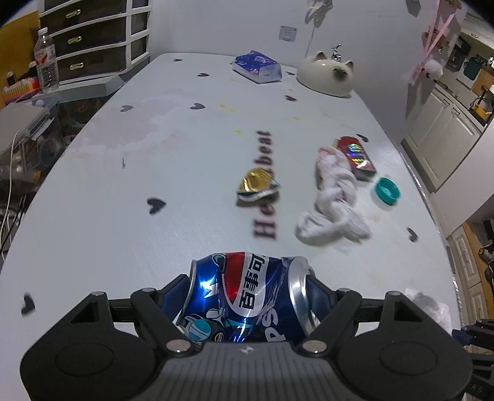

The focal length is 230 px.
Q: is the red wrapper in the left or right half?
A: right
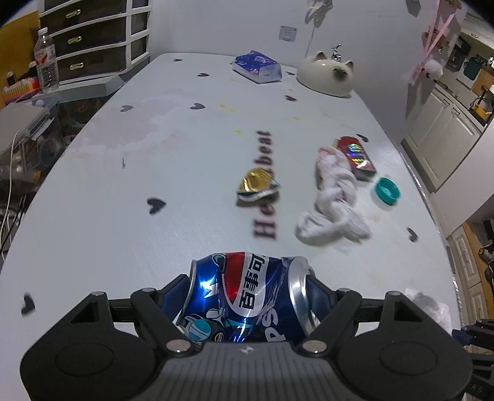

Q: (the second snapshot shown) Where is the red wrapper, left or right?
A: right
